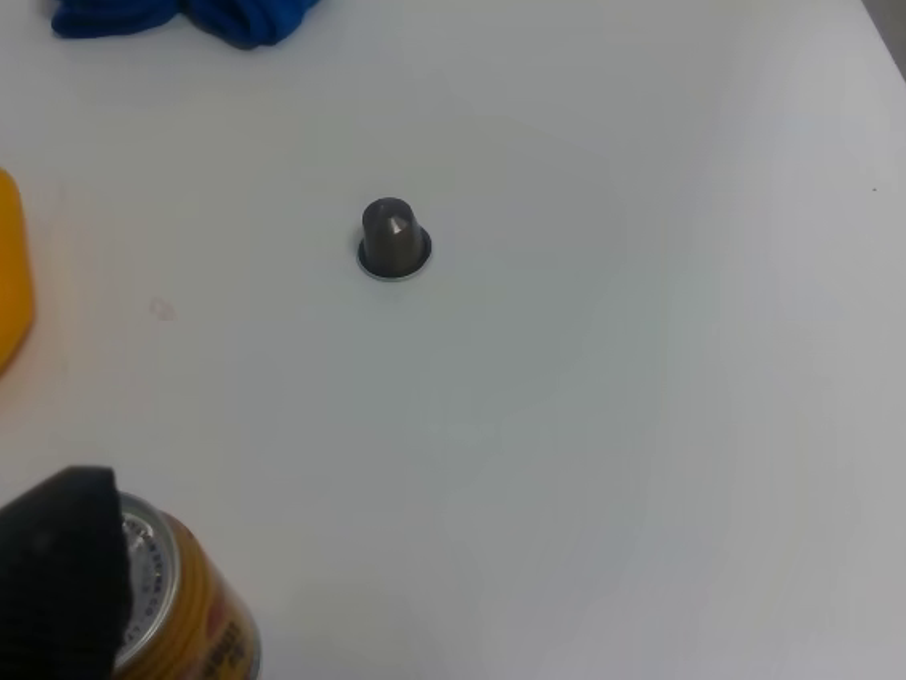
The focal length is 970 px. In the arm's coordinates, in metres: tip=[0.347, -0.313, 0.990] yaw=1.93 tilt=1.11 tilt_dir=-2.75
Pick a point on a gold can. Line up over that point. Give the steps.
Gold can: at (191, 631)
Spot straight below the gripper: below the image
Error right in the image ≈ -0.100 m
Error up in the image ≈ 0.062 m
Image right, in the arm's axes = (cos(yaw), sin(yaw)) = (cos(1.93), sin(1.93)) = (-0.352, 0.936)
Image up, in the arm's axes = (-sin(yaw), cos(yaw)) = (-0.936, -0.352)
Move = error right × image right + error up × image up = -0.100 × (-0.352, 0.936) + 0.062 × (-0.936, -0.352) = (-0.023, -0.115) m
New position = tip + move = (0.347, -0.313) + (-0.023, -0.115) = (0.324, -0.428) m
Distance to move = √((-0.023)² + (-0.115)²) = 0.117 m
Already lined up (within 0.02 m)? 0.117 ≥ 0.02, so no
